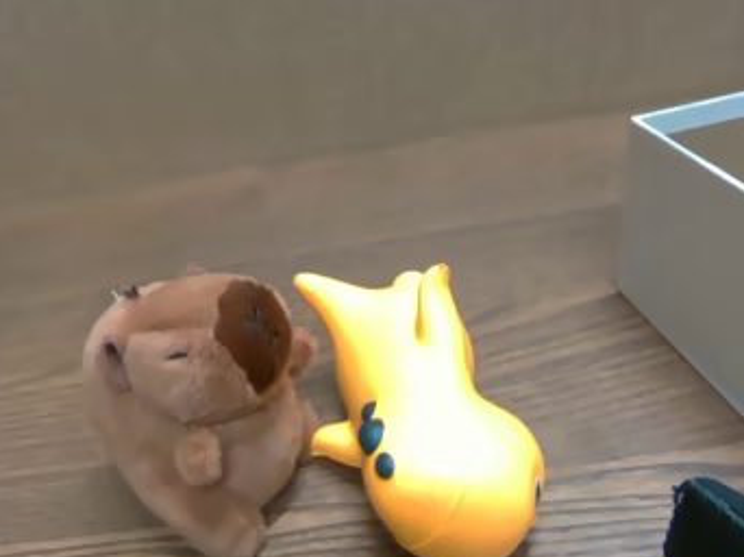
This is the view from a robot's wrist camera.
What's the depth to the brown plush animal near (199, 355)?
The distance between the lens and the brown plush animal near (199, 355) is 24.5 cm.
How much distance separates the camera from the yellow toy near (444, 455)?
The range from the camera to the yellow toy near (444, 455) is 23.6 cm.
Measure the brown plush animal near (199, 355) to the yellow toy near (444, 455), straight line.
From the brown plush animal near (199, 355) to the yellow toy near (444, 455) it is 9.0 cm.
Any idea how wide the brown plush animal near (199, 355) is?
The real-world width of the brown plush animal near (199, 355) is close to 9.6 cm.
